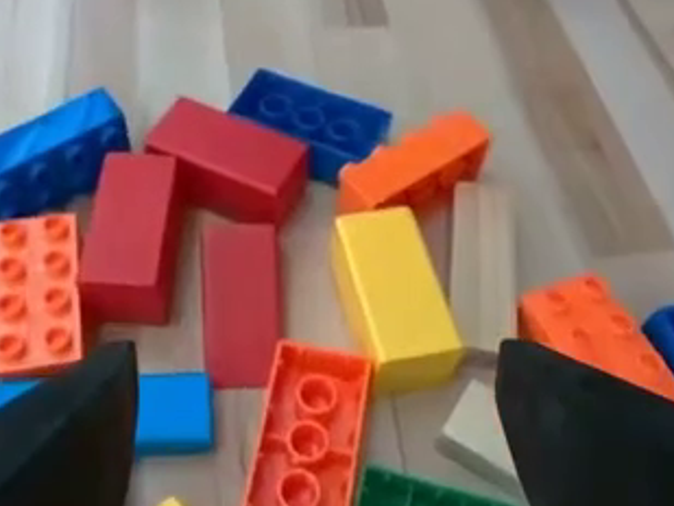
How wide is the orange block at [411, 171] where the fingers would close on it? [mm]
28mm

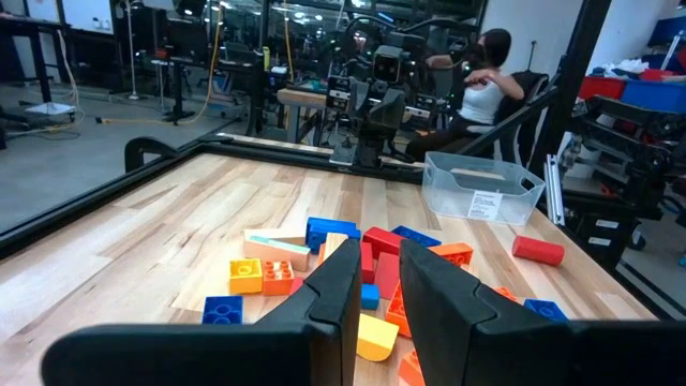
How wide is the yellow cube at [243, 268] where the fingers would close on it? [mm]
28mm

